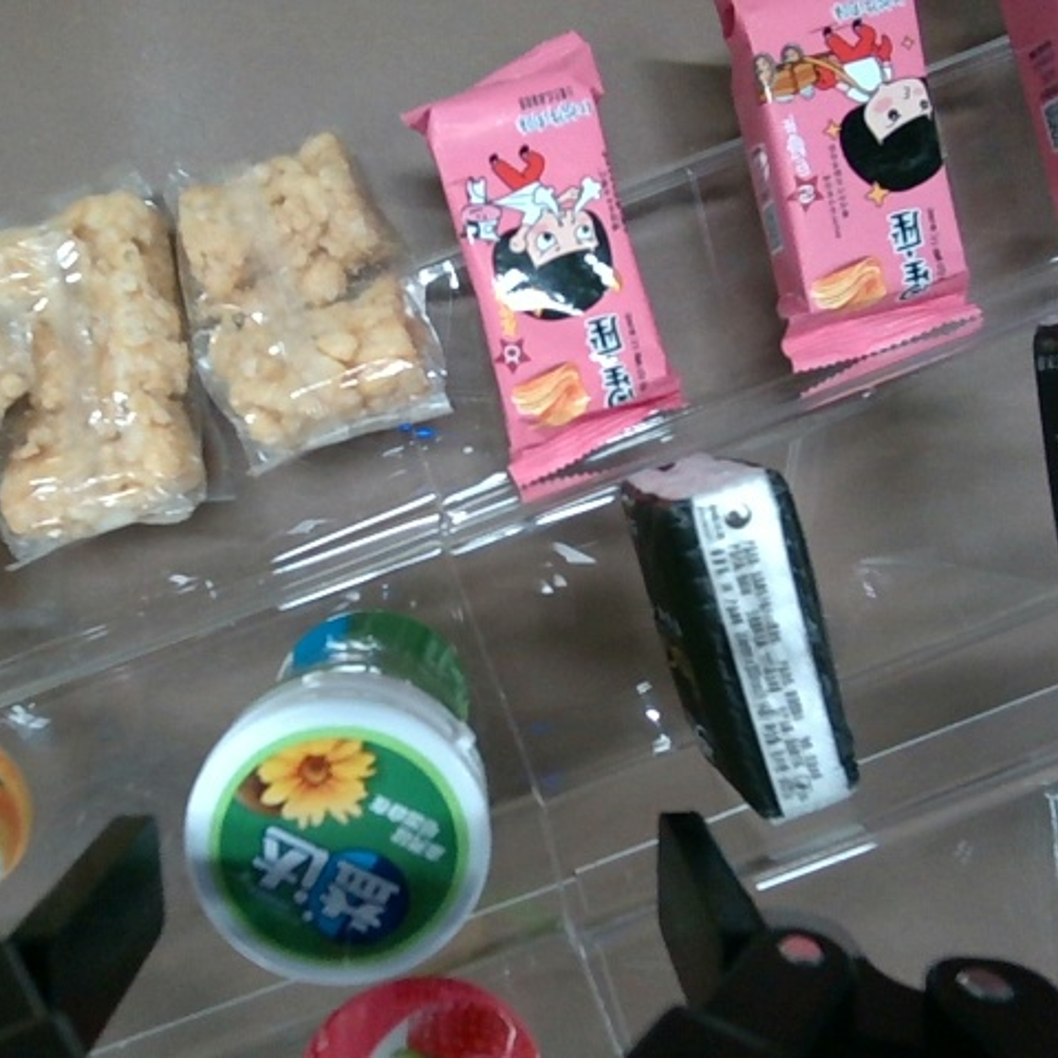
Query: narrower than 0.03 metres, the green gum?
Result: No
